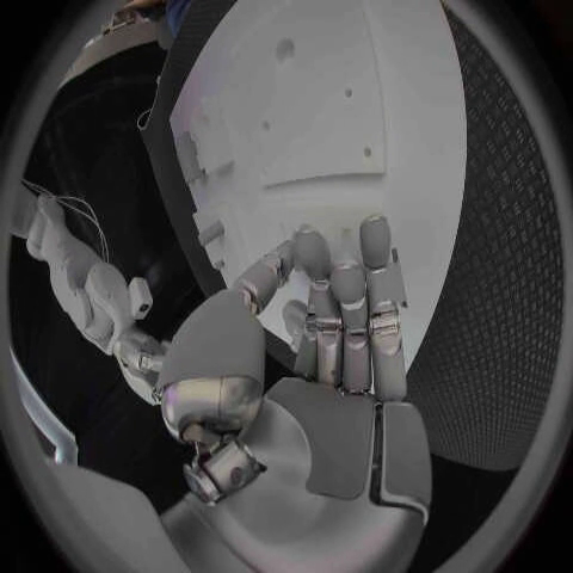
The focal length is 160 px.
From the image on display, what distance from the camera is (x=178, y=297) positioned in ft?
3.68

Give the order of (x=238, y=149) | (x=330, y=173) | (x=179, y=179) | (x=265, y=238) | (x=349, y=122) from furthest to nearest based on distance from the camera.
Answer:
(x=179, y=179) → (x=265, y=238) → (x=238, y=149) → (x=330, y=173) → (x=349, y=122)

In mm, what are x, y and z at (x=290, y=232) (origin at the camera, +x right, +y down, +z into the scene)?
(1, -42, 156)

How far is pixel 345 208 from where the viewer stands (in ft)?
0.36

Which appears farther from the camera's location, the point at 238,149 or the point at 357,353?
the point at 238,149

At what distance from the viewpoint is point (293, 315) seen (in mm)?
212

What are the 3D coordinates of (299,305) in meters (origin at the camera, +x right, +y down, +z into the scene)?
(0.012, 0.019, 0.207)

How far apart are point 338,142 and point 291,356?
1.128ft

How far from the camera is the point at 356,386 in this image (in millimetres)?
84

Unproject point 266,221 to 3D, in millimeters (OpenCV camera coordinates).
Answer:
(-25, -56, 172)

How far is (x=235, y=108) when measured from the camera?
4.71 inches

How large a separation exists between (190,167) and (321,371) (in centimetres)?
24.7

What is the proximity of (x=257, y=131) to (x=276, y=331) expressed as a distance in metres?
0.28

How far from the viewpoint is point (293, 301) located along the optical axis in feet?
0.70

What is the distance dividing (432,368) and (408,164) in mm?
156

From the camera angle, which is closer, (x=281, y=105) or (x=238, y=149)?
(x=281, y=105)

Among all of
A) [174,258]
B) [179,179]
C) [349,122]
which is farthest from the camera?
[174,258]

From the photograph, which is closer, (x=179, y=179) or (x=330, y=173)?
(x=330, y=173)

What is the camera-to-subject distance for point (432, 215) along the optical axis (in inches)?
2.98

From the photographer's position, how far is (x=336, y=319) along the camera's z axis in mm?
98

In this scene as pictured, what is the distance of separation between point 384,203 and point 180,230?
0.60 meters

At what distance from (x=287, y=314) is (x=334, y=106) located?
18.9 cm

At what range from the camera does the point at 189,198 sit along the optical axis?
30.3 cm
